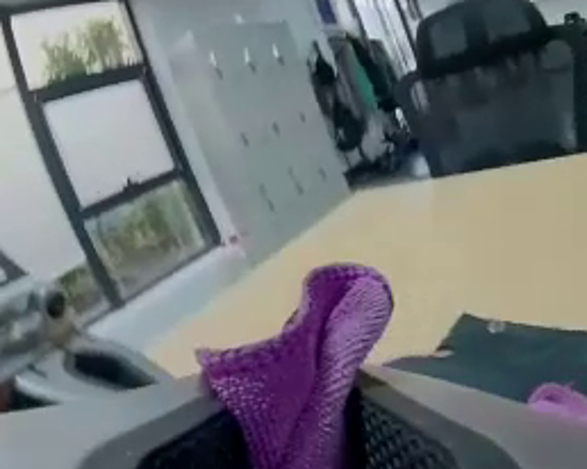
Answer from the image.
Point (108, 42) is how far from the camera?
226.1 centimeters
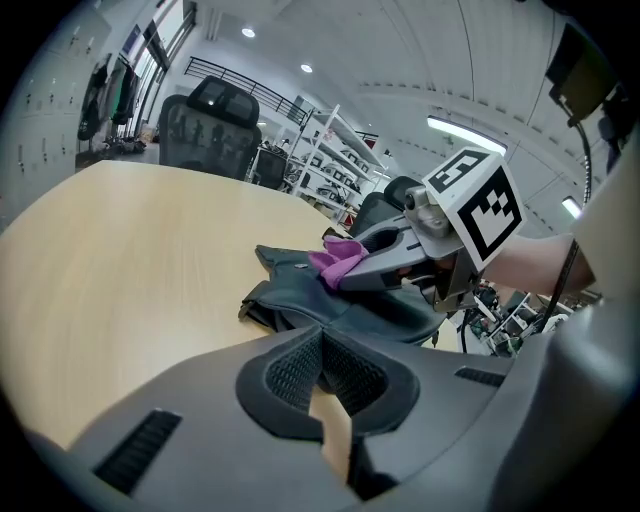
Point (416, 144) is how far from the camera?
290.8 centimeters
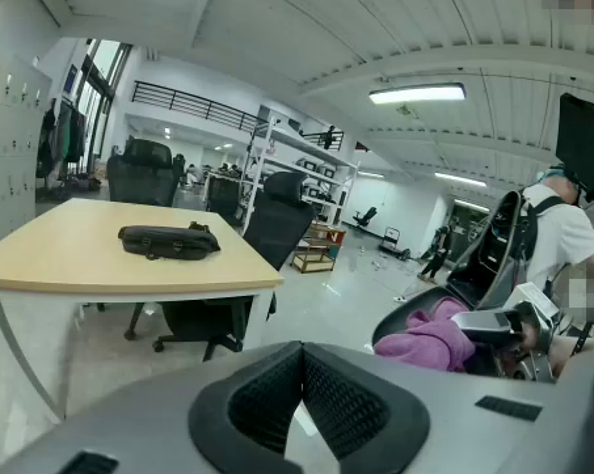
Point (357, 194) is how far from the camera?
583.1 centimeters
